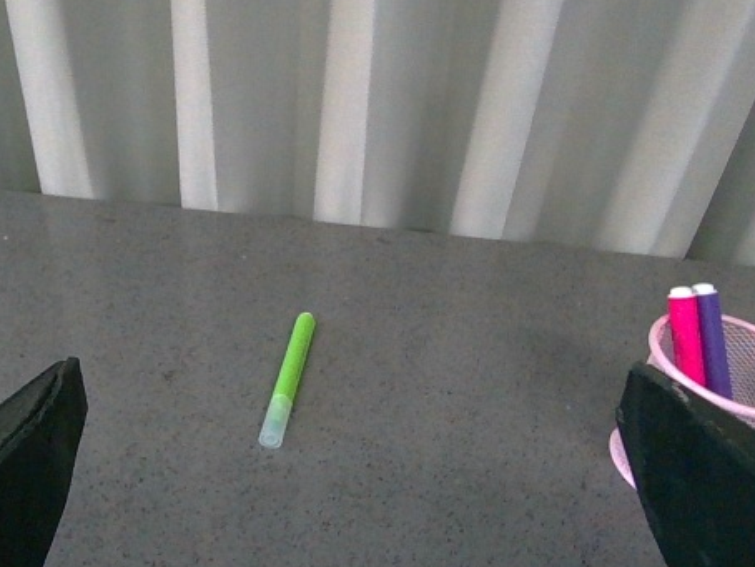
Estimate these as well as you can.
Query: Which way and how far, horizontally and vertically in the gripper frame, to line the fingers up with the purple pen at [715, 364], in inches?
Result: Go 9.8 inches to the right and 7.3 inches down.
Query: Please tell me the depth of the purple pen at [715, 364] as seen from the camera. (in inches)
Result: That's 15.4 inches.
